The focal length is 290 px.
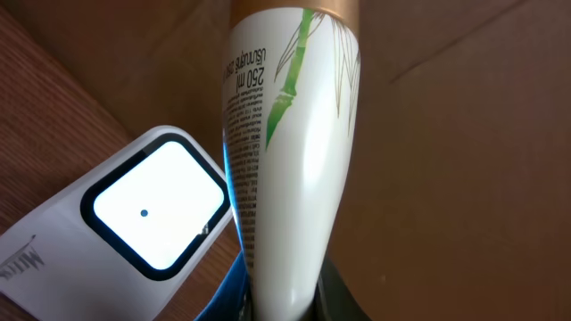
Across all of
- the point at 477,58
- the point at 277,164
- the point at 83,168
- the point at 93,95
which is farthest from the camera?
the point at 93,95

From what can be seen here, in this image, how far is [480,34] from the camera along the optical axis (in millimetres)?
209

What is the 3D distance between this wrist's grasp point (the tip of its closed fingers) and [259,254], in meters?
0.028

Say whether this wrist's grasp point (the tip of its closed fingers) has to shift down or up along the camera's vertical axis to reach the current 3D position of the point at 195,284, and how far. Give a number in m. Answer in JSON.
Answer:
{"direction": "down", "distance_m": 0.082}

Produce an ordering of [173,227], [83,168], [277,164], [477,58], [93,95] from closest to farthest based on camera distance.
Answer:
[277,164] < [173,227] < [477,58] < [83,168] < [93,95]

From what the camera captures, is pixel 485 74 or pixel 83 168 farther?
pixel 83 168

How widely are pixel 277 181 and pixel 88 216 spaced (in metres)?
0.142

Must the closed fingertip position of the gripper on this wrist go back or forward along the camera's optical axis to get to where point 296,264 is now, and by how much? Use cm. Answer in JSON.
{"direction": "back", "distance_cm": 2.6}

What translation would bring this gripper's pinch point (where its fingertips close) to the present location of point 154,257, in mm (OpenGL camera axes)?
(-78, -25, -82)

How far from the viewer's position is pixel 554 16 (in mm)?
197

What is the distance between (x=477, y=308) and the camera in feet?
1.070

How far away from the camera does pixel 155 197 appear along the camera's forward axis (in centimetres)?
18.9

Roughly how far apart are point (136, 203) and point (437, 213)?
0.865ft

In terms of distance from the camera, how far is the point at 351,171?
0.277 m

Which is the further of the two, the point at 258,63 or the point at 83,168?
the point at 83,168

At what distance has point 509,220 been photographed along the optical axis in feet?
0.890

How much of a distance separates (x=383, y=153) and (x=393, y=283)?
16.8 cm

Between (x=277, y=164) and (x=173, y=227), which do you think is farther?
(x=173, y=227)

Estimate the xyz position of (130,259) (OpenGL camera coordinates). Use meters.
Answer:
(-0.089, -0.058, -0.168)

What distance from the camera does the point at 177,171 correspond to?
204 mm

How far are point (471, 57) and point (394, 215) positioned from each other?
155 mm

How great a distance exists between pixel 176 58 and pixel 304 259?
24.0 cm

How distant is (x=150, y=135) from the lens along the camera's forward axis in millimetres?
201

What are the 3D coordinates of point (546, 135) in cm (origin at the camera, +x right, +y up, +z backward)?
(21.4, 1.9, -23.2)

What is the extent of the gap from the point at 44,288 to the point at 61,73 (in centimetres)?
20.2

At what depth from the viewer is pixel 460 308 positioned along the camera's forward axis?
0.330 metres

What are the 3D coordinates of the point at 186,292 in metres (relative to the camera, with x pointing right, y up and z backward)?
(-0.086, -0.119, -0.257)
